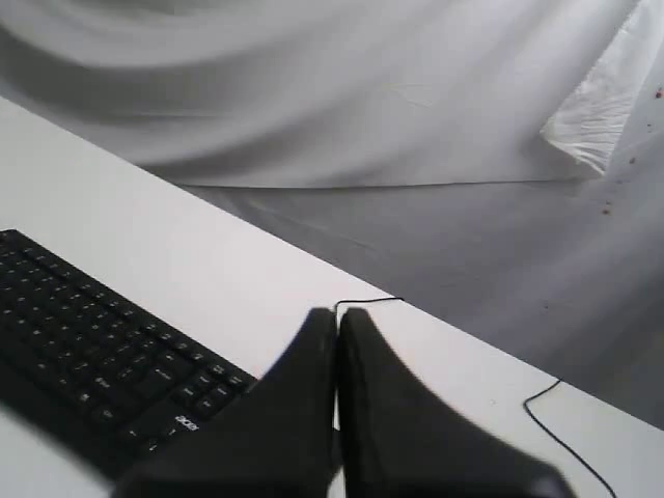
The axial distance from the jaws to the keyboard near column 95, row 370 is 24.8cm.
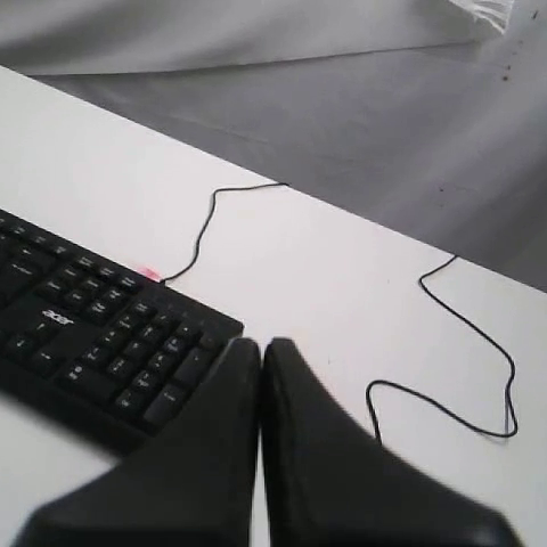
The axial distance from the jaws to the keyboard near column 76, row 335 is 24.0cm.
